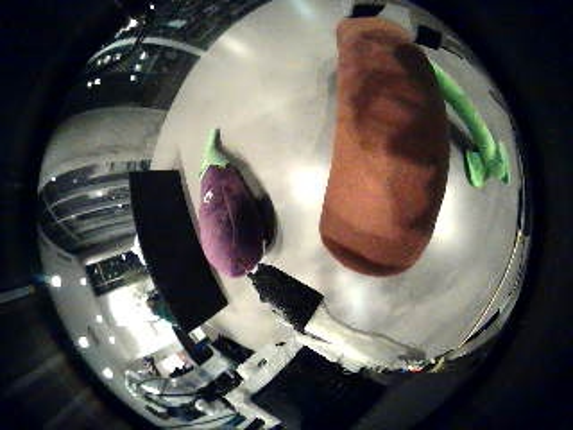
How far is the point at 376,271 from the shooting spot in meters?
0.064

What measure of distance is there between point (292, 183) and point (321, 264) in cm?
10.1

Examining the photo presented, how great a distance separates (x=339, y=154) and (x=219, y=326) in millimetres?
673

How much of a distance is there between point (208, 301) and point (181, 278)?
8.5cm

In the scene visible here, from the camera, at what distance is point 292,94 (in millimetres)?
131

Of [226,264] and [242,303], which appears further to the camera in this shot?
[242,303]

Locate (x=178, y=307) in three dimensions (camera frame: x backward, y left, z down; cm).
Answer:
(-19.3, 22.1, 19.8)

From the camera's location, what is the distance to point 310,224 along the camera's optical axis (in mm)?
151

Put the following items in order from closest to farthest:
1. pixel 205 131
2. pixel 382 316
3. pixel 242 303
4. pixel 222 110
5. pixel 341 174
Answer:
pixel 341 174
pixel 382 316
pixel 222 110
pixel 205 131
pixel 242 303

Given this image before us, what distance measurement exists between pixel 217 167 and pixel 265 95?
0.119m

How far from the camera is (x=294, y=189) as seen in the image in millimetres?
153

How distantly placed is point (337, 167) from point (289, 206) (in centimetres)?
9.9

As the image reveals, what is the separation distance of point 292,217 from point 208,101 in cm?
29.8

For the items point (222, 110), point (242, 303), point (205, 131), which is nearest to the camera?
point (222, 110)

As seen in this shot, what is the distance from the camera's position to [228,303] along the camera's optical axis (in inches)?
11.51

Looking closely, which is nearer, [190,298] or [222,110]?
[222,110]

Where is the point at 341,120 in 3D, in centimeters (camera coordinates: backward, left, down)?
(-6.2, -3.1, -5.0)

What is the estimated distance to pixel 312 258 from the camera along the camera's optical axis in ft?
0.515

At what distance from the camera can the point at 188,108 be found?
0.250 m

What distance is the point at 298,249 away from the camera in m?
0.165

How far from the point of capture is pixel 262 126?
15.9 cm

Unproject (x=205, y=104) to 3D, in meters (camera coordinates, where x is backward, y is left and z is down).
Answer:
(-0.214, 0.173, -0.234)

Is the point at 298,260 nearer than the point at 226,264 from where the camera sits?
No
